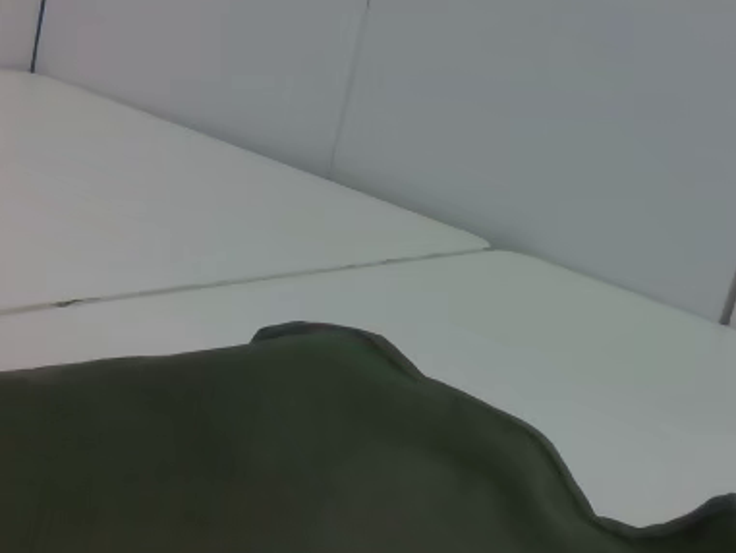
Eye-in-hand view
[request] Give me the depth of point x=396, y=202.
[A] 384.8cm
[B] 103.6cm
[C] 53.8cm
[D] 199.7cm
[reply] B
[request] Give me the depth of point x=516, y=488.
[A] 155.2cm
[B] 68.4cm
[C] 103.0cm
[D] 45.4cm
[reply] D
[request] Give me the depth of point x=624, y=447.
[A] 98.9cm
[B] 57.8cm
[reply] B
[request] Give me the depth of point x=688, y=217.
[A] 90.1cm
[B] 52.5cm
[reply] A
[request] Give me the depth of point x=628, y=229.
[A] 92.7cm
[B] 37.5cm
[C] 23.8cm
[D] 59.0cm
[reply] A
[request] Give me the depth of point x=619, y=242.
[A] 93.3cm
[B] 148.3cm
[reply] A
